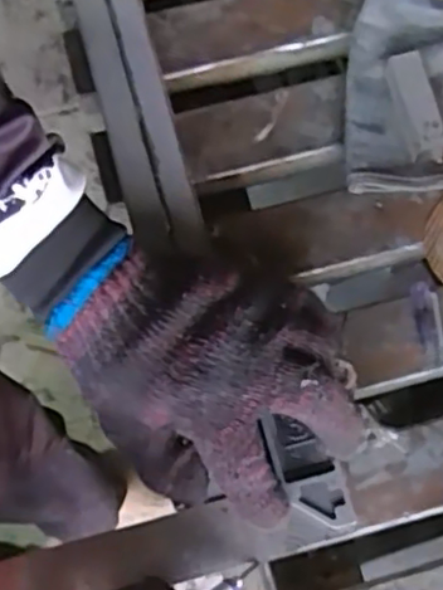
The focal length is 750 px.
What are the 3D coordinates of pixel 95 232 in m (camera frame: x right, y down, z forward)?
(-0.062, -0.030, 0.382)

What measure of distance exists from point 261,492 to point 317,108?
0.252 m

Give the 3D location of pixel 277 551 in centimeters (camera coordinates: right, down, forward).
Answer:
(2.9, 13.3, 37.6)

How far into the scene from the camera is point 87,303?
1.213 ft

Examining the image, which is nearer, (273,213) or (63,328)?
(63,328)

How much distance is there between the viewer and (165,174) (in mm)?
456

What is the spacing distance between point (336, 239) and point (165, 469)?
176 millimetres

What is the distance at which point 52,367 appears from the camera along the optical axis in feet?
4.226

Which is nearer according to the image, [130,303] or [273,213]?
[130,303]

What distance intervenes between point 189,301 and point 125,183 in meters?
0.121

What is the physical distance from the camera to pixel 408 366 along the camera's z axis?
0.426 meters

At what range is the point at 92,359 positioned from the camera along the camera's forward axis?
36.8 cm

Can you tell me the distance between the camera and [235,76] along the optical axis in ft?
1.703

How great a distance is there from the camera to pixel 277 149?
1.577 ft

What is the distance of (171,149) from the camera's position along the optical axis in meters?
0.462

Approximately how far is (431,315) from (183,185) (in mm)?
163

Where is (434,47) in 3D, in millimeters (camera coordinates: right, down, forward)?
(135, -154, 484)

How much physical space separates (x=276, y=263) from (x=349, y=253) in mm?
45

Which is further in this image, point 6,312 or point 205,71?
point 6,312

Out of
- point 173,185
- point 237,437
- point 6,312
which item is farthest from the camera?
point 6,312

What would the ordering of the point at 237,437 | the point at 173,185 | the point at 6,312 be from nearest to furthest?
the point at 237,437, the point at 173,185, the point at 6,312

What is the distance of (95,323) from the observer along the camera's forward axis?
1.213ft

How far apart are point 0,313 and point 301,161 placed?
3.221 ft
